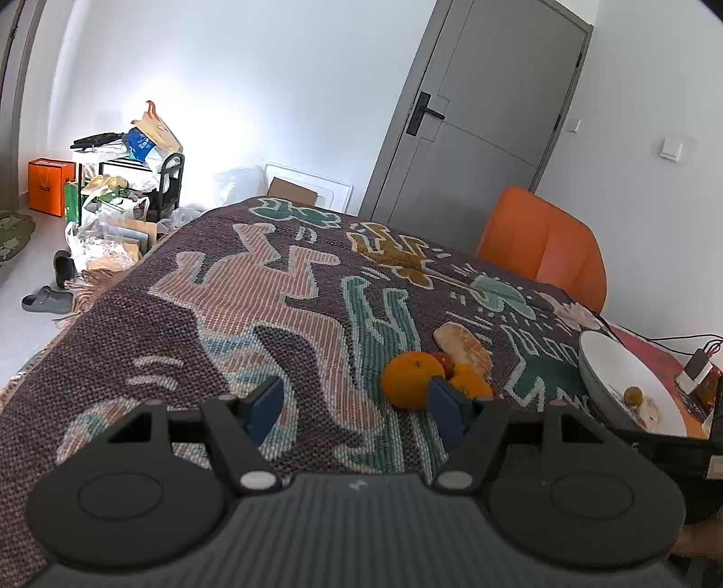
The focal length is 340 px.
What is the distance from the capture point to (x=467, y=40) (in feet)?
4.030

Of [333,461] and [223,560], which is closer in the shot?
[223,560]

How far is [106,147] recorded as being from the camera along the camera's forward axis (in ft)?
4.117

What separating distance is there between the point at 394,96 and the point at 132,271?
5.121 feet

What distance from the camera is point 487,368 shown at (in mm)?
266

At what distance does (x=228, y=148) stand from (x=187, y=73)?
0.512 metres

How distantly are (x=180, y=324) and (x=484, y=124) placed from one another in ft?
5.727

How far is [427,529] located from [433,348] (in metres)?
0.246

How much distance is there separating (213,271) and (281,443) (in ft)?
0.576

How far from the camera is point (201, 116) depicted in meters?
1.425

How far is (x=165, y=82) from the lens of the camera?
1.297 metres

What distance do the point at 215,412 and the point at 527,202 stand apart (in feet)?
2.958

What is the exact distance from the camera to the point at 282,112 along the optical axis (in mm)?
1446

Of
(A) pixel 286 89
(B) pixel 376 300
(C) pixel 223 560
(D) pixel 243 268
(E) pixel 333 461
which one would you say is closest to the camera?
(C) pixel 223 560

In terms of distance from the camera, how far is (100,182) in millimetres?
1371

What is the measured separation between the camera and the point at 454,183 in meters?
1.638

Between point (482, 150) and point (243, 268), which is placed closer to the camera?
point (243, 268)

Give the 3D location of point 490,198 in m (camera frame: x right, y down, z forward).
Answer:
(0.731, -0.569, 1.677)

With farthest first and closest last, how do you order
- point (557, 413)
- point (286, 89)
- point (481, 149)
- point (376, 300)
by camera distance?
point (481, 149)
point (286, 89)
point (376, 300)
point (557, 413)

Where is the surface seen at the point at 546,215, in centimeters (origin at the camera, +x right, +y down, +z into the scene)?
(53.2, -24.3, 81.6)

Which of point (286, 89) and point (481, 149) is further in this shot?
point (481, 149)

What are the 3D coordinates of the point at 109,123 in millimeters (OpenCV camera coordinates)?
(-1460, -1055, 1362)

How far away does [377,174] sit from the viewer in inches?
63.55
